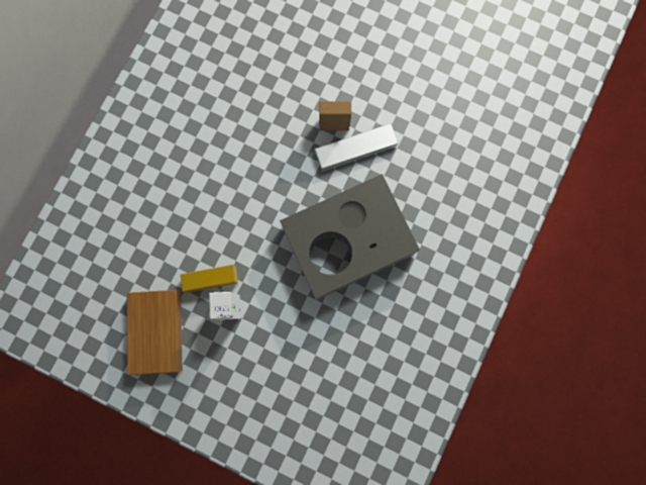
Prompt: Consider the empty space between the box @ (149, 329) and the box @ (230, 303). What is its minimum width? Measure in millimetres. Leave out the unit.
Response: 44

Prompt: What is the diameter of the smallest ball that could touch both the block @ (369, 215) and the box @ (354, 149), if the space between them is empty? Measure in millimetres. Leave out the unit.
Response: 33

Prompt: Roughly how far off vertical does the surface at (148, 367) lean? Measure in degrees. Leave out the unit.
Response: 90

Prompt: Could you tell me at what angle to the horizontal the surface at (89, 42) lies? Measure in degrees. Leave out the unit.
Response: 90

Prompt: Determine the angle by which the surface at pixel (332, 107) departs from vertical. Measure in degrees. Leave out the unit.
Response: 90

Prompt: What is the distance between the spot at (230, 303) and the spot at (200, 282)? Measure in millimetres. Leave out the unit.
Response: 60

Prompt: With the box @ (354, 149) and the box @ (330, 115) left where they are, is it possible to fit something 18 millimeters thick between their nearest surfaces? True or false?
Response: false

